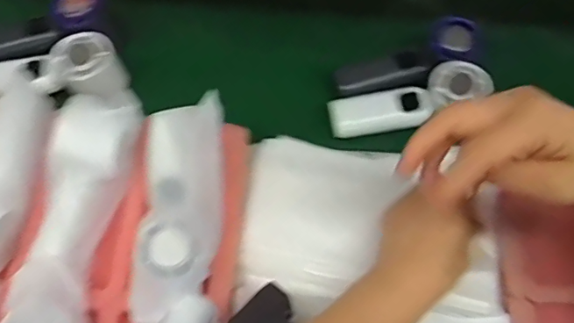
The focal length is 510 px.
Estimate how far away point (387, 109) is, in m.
0.512
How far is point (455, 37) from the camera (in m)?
0.518
